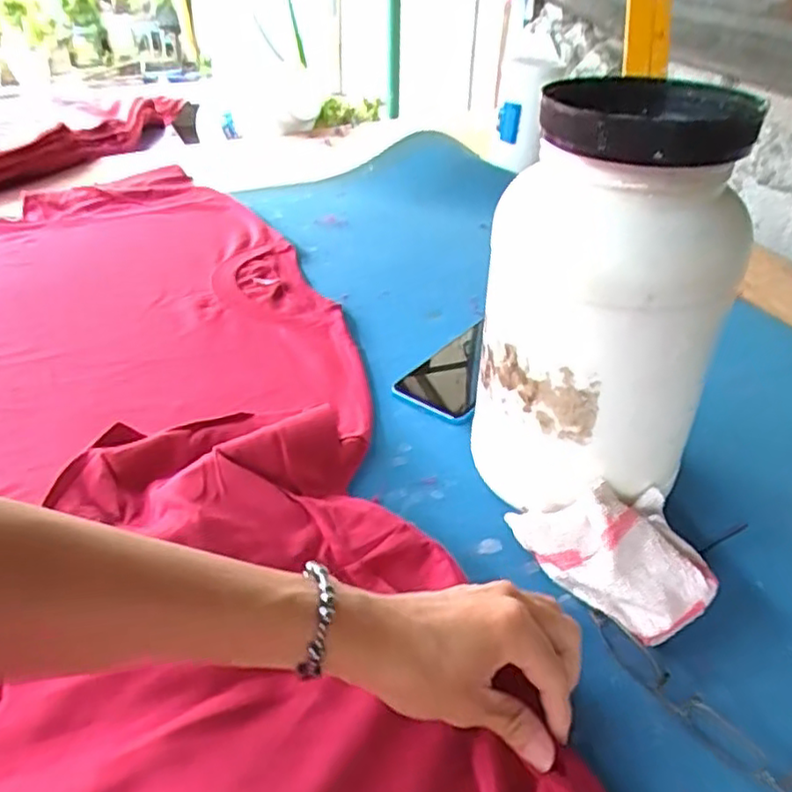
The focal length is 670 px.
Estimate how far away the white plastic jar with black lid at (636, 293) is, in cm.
43.8
